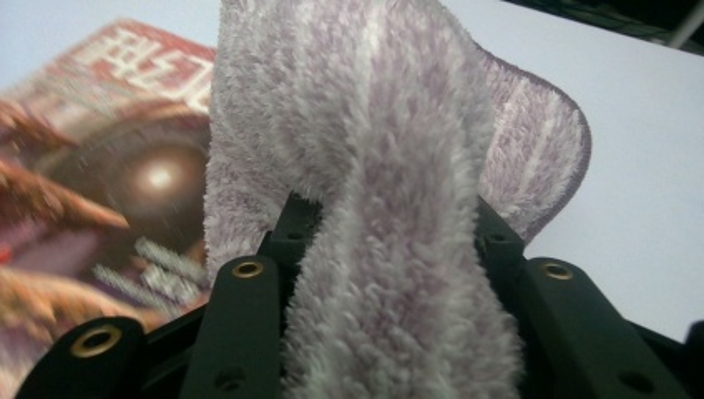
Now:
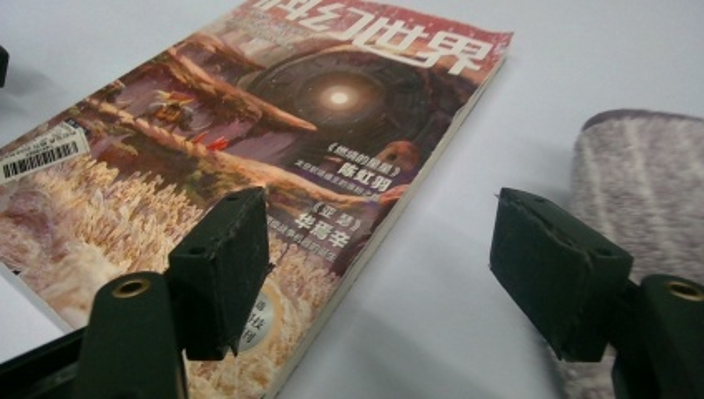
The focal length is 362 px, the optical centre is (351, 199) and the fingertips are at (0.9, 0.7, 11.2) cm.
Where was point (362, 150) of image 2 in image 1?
[174, 246]
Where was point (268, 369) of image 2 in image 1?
out of view
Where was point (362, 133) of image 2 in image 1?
[178, 224]
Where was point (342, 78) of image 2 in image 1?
[168, 152]
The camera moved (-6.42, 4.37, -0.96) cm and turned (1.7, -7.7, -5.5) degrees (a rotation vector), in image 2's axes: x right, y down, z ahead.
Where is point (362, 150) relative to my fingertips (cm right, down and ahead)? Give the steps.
In image 1: (174, 246)
Lens distortion: small
Without the rotation = (174, 246) rotated by (-1.7, 7.7, 5.5) degrees = (226, 240)
Parallax in x = 226 − 362 = -136 px
Pixels from centre = 226 − 351 = -125 px
Depth = (focal length × move right − pixels from centre × move ahead) / parallax = (362 × (-6.42) − (-125) × (-0.96)) / (-136) = (-2324.04 − 120) / (-136) = -2444.04 / (-136) = 18.0 cm
Right of the camera = (x − centre x) × depth / focal length = (362 − 351) × 18.0 / 362 = 0.5 cm
Down from the camera = (y − centre y) × depth / focal length = (150 − 199) × 18.0 / 362 = -2.4 cm
From the fingertips = (right, down, depth) − fingertips = (0.5, -2.4, 18.0) − (0.9, 0.7, 11.2) = (-0.4, -3.1, 6.8) cm
Would closing now pinch that exact spot? no
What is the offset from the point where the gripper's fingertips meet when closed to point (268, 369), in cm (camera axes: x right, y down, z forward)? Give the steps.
In image 1: out of view, so can't triangulate
Depth ≈ 12.0 cm
Right of the camera = (x − centre x) × depth / focal length = (268 − 351) × 12.0 / 362 = -2.8 cm
Down from the camera = (y − centre y) × depth / focal length = (369 − 199) × 12.0 / 362 = 5.6 cm
From the fingertips = (right, down, depth) − fingertips = (-2.8, 5.6, 12.0) − (0.9, 0.7, 11.2) = (-3.7, 4.9, 0.8) cm
Would closing now pinch that exact spot? no
